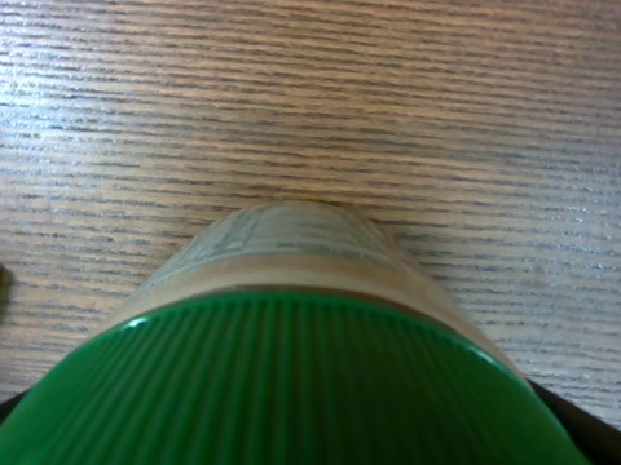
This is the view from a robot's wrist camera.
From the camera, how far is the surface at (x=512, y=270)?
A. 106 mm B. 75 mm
A
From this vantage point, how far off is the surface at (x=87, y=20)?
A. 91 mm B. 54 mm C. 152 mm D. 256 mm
A
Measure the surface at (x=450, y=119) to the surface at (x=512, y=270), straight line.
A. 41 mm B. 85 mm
A
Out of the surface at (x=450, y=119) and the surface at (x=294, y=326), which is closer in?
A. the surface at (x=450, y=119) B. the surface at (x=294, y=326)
B
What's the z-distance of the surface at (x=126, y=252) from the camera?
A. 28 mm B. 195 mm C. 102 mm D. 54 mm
C
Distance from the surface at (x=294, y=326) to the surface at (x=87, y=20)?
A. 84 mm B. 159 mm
A
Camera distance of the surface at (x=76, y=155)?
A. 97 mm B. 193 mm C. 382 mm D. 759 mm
A
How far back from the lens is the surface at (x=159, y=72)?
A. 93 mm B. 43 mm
A
